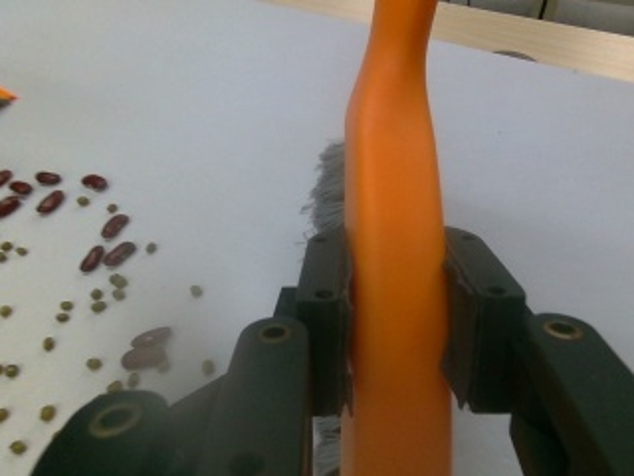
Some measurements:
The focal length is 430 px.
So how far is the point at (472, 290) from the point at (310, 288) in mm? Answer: about 29 mm
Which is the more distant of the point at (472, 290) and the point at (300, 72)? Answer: the point at (300, 72)
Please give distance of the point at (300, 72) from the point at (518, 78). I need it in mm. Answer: about 149 mm
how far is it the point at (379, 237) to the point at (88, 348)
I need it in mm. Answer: about 165 mm
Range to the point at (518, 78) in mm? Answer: about 276 mm
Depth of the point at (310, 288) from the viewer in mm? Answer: about 78 mm
